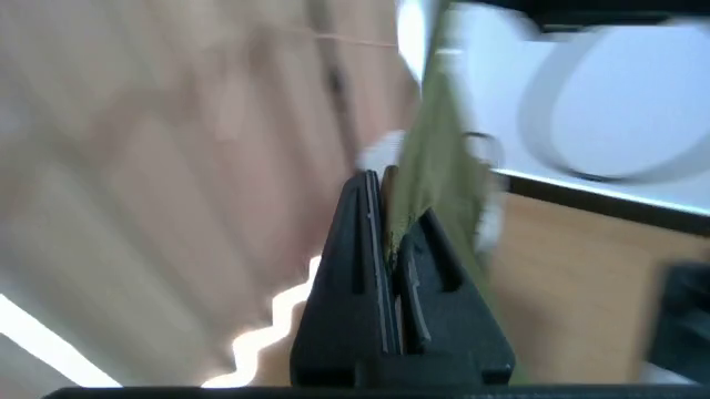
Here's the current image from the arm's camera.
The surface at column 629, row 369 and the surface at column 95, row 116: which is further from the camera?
The surface at column 629, row 369.
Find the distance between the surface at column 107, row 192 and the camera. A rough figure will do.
~66 centimeters.
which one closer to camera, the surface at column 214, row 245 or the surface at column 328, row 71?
The surface at column 214, row 245.
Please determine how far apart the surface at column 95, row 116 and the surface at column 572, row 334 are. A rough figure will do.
~124 centimeters.
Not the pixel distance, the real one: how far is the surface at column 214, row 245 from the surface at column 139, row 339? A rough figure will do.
~26 centimeters.
